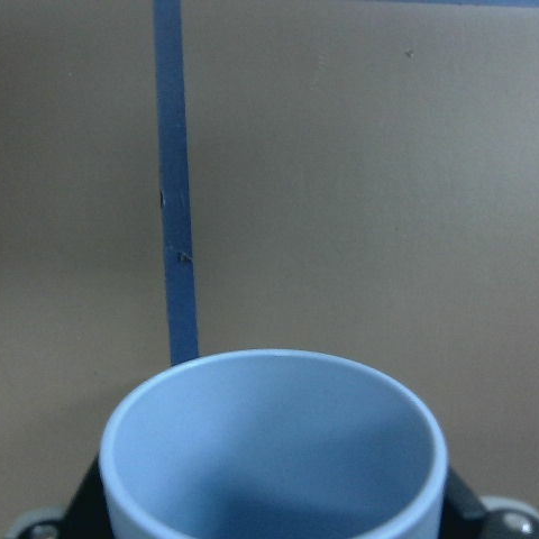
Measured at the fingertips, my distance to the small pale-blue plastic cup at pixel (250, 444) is 2.0 cm.
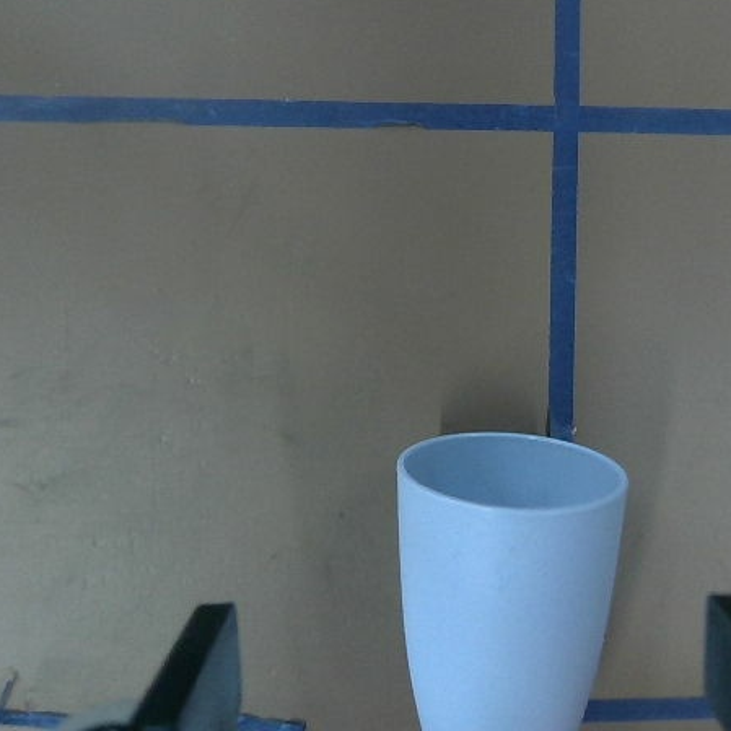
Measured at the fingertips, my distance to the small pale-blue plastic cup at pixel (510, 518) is 6.4 cm.
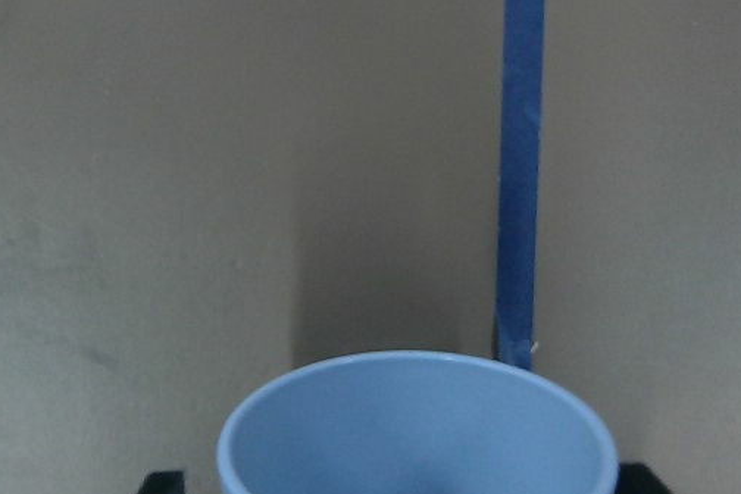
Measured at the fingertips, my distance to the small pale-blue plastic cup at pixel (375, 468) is 1.0 cm.
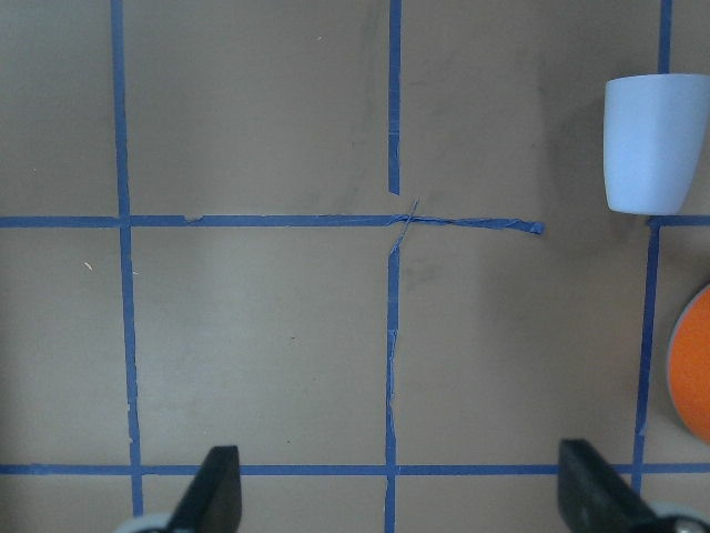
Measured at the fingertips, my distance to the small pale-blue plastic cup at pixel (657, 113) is 36.3 cm.
